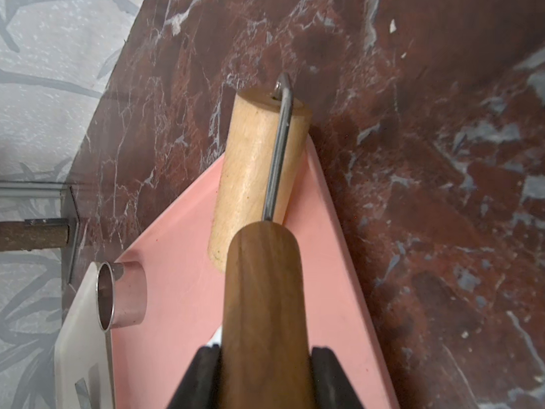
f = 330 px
To tow the pink tray at pixel (153, 347) toward the nearer side edge of the picture, do you pull it left? Yes.
Suppose the picture is shown in a mirror. Does the pink tray at pixel (153, 347) then appear on the right? Yes.
